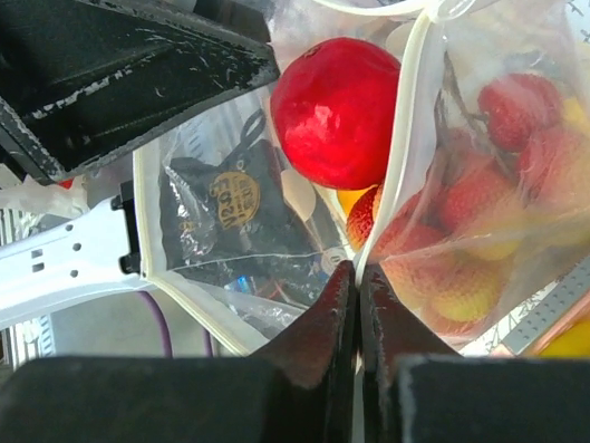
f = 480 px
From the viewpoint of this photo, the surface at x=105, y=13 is 15 cm away.
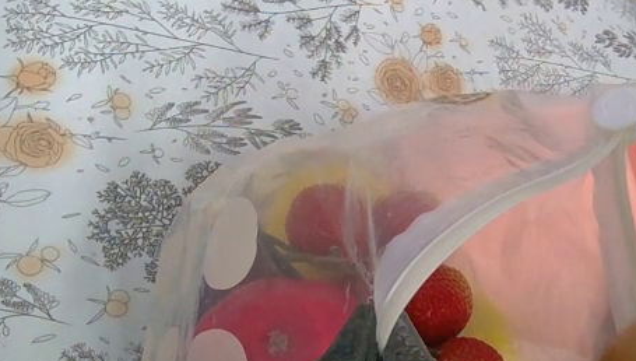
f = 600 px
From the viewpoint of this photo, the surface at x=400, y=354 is 10 cm away.
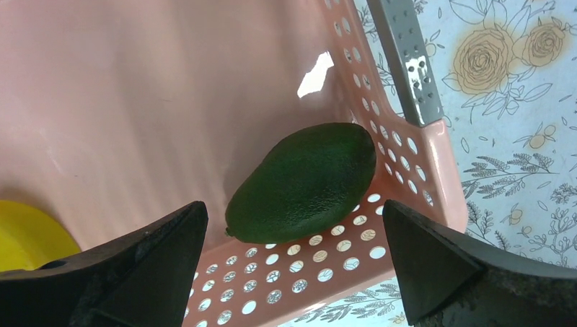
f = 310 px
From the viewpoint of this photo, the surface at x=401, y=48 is 11 cm away.
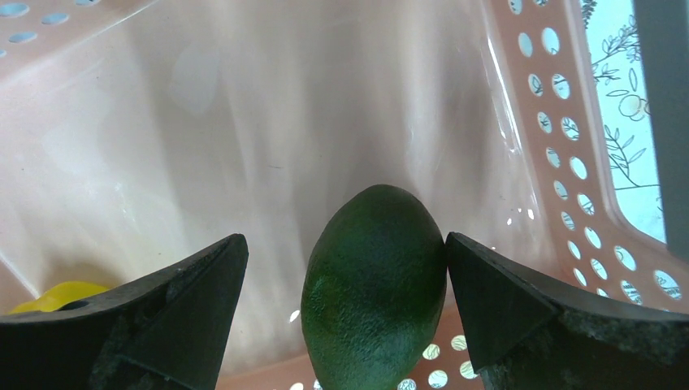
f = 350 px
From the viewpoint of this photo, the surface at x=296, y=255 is 18 cm away.
